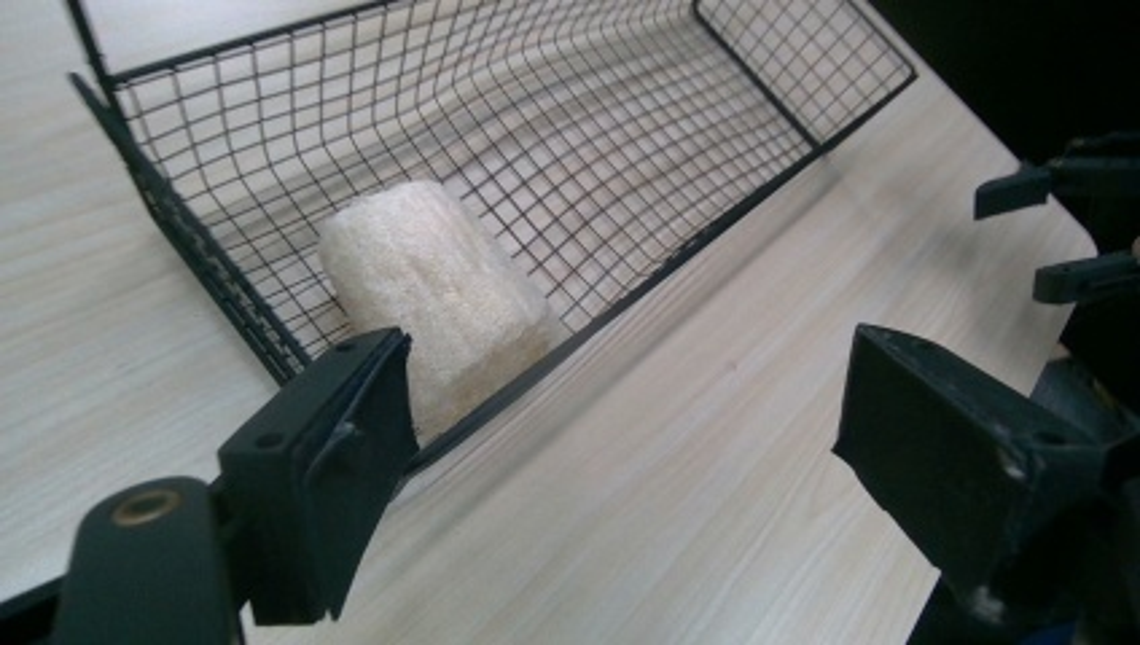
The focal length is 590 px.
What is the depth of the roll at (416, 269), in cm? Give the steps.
True size ≈ 8.3 cm
Endpoints: (368, 194), (495, 391)
Apparent size = sqrt((495 - 368)^2 + (391 - 194)^2) = 234 px
Depth = focal length * true size / apparent size = 590 * 8.3 / 234 = 20.9 cm
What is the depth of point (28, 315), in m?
0.201
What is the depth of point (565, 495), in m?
0.246
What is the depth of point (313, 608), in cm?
6.7
